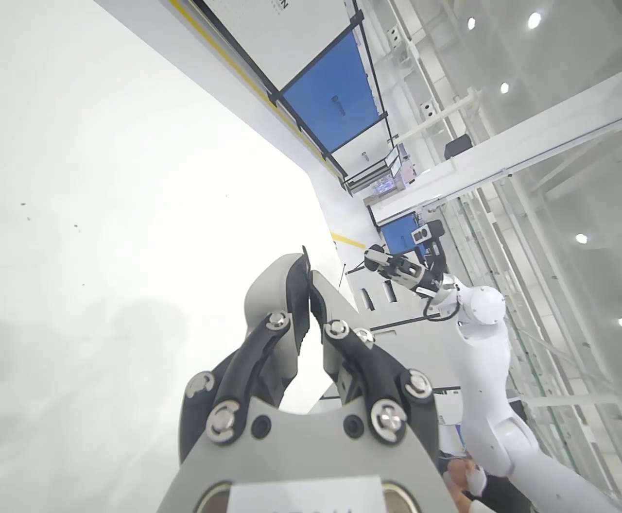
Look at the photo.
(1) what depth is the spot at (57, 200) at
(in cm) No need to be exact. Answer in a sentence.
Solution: Looking through the camera, the spot at (57, 200) is about 17 centimeters away.
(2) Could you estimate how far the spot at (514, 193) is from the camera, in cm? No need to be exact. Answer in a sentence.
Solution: The distance between the lens and the spot at (514, 193) is 359 centimeters.
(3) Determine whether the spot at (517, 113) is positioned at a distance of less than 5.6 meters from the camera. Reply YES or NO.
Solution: YES
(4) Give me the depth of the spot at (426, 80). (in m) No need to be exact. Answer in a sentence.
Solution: The spot at (426, 80) lies at roughly 3.84 meters from the camera.
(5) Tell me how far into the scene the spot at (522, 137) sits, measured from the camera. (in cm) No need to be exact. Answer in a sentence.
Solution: The camera sees the spot at (522, 137) at a depth of 254 centimeters.
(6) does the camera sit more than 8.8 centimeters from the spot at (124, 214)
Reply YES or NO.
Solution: YES
